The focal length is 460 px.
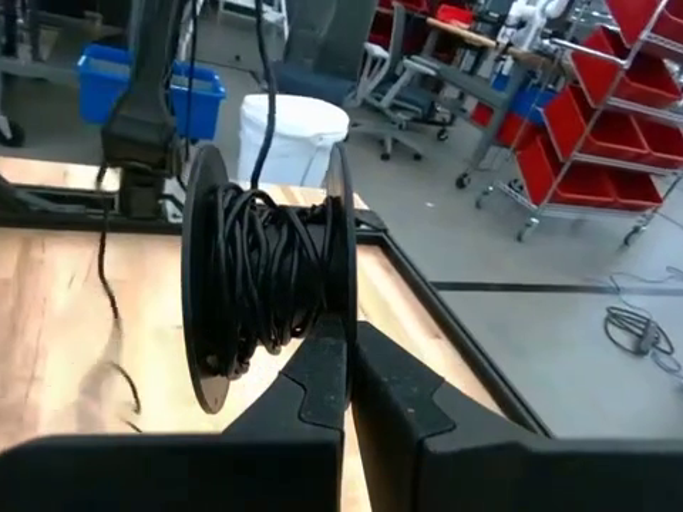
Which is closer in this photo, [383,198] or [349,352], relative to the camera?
[349,352]

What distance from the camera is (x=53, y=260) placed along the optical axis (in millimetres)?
484

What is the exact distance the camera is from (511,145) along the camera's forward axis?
3209 millimetres

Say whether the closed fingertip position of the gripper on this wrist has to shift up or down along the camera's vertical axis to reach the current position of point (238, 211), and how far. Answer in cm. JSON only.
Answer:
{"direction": "up", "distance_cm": 3.1}

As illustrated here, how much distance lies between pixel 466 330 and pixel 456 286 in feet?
5.65

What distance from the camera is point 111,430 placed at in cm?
35.1

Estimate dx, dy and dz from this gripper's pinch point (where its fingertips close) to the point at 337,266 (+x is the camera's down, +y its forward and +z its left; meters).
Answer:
(-0.016, 0.003, 0.003)

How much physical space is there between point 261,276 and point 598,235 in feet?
12.69

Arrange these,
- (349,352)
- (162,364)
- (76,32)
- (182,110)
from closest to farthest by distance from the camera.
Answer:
(349,352)
(162,364)
(182,110)
(76,32)

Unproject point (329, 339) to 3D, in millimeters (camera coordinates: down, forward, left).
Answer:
(16, 90, 3)

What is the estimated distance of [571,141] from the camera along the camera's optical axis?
2.77 meters

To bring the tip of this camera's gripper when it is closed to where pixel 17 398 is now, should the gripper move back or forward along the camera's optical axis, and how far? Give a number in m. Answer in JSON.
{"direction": "forward", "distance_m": 0.236}

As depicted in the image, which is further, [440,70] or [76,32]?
[440,70]

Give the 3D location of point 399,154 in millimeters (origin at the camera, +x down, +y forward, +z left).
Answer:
(-811, 3719, -449)

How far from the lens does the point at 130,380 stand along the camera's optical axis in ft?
1.29

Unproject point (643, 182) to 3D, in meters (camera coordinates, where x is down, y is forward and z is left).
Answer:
(-0.502, 3.306, -2.059)

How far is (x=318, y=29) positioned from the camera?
2760 millimetres

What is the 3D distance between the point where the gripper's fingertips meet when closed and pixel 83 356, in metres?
0.38

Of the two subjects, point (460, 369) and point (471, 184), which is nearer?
point (460, 369)

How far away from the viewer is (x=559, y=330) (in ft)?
7.37

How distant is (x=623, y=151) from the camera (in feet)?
9.46

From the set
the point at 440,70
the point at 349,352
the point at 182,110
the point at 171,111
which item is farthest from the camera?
the point at 440,70

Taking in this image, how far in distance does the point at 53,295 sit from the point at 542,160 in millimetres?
3009

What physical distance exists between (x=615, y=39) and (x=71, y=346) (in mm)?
3085

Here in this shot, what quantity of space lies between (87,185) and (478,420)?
693mm

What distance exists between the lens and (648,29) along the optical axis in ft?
7.96

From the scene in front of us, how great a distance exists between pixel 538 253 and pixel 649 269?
3.007ft
